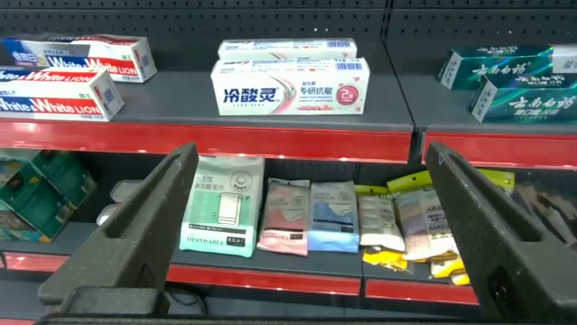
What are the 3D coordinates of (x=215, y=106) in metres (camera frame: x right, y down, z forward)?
(-0.098, -0.073, 0.401)

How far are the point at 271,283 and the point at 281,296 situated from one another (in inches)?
14.57

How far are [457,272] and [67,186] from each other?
961 millimetres

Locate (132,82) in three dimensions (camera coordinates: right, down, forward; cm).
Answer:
(-24.2, -12.2, 46.3)

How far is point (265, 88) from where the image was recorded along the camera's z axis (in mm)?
359

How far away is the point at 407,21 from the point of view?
563mm

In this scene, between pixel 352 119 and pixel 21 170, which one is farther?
pixel 21 170

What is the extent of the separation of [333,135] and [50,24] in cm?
67.6

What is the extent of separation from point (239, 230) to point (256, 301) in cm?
44.2

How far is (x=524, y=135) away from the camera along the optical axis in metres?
0.35

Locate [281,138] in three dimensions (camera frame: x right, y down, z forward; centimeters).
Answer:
(-0.8, -2.8, 37.0)

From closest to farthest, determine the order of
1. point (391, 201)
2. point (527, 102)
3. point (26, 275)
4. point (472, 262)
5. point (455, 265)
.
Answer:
point (472, 262) < point (527, 102) < point (455, 265) < point (391, 201) < point (26, 275)

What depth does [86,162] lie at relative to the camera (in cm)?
86.2

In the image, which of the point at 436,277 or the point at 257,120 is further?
the point at 436,277

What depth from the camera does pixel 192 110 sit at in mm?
395

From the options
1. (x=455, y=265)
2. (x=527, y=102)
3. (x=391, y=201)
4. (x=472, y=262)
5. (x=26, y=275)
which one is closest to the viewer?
(x=472, y=262)

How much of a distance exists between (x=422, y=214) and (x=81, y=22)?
2.818 feet

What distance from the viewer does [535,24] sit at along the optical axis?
0.55m

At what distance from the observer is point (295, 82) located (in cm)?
35.4

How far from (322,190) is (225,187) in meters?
0.25

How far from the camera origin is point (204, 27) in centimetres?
59.3

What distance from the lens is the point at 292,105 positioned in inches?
14.69

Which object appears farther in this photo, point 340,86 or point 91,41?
point 91,41
